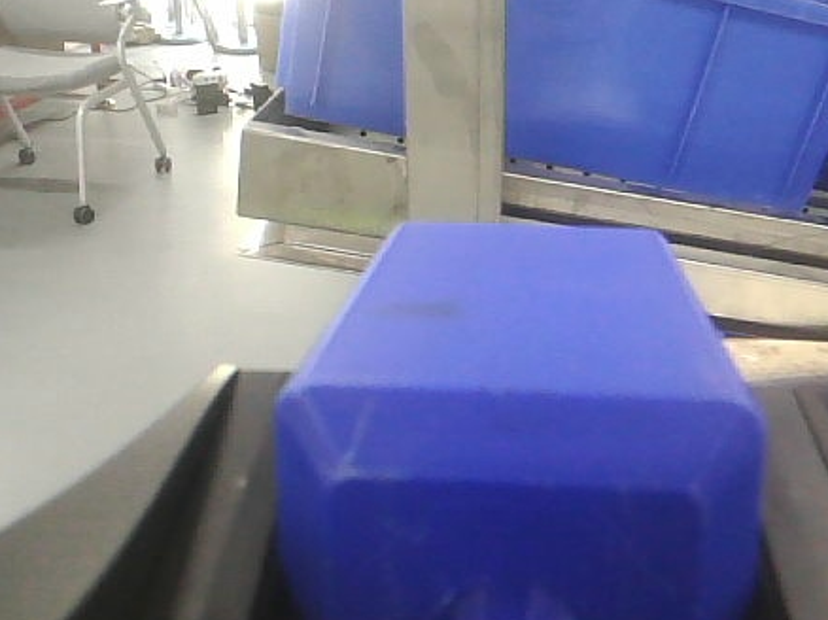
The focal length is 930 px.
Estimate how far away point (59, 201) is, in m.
2.625
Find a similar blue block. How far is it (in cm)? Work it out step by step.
Location: (520, 430)
Opposite edges: (280, 481), (760, 481)
Span in the image = 760 - 280 = 480 px
Physical span: about 4.1 cm
Distance = focal length * physical span / span in the image = 930 * 4.1 / 480 = 7.9 cm
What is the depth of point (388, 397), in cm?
7.9
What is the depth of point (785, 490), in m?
0.090
